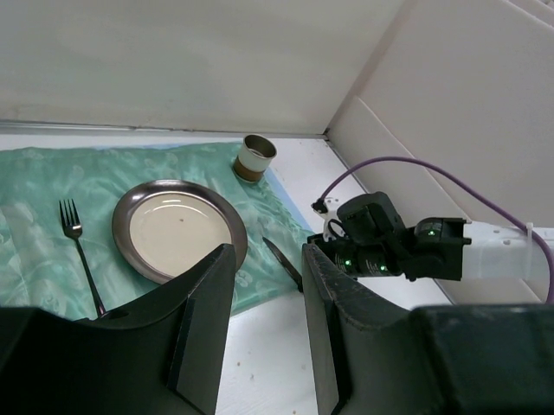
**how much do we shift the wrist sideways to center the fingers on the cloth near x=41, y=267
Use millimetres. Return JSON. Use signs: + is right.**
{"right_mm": -304}

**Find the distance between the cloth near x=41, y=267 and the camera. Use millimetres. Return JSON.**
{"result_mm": 436}

